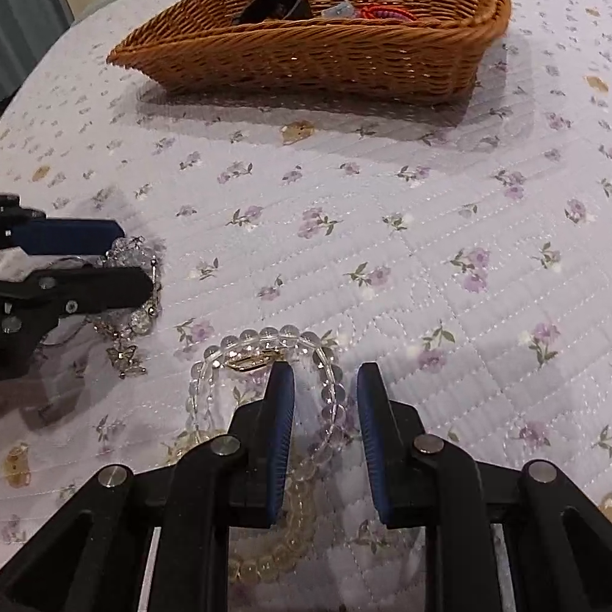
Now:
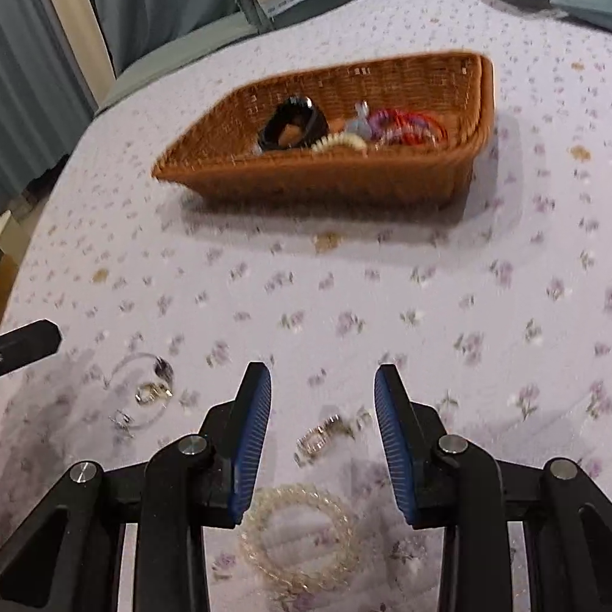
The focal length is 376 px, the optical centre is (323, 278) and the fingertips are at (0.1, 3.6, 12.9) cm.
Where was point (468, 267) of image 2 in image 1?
[470, 172]
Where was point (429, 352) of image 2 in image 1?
[418, 266]
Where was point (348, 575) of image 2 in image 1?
[297, 562]
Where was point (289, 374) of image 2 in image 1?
[236, 283]
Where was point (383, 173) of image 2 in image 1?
[372, 50]
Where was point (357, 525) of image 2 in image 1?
[313, 494]
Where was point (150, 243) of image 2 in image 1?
[97, 135]
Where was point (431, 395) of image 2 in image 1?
[419, 322]
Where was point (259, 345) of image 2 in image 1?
[203, 245]
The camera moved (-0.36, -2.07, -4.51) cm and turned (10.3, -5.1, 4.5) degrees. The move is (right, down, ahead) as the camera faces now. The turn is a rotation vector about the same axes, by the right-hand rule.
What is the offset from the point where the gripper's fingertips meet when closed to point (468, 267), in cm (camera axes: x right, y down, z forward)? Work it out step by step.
Same point in image 1: (470, 172)
Lens distortion: too large to triangulate
Depth ≈ 21.1 cm
Right of the camera ≈ 8.6 cm
Down from the camera ≈ -0.6 cm
Offset = (right, down, depth) − fingertips = (8.6, -0.6, 21.1) − (0.1, 3.6, 12.9) = (8.5, -4.2, 8.2) cm
Between the fingers? no
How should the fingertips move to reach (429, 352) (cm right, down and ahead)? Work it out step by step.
Same point in image 1: (418, 266)
Lens distortion: too large to triangulate
Depth ≈ 18.4 cm
Right of the camera ≈ 5.4 cm
Down from the camera ≈ 3.8 cm
Offset = (right, down, depth) − fingertips = (5.4, 3.8, 18.4) − (0.1, 3.6, 12.9) = (5.3, 0.2, 5.5) cm
Between the fingers? no
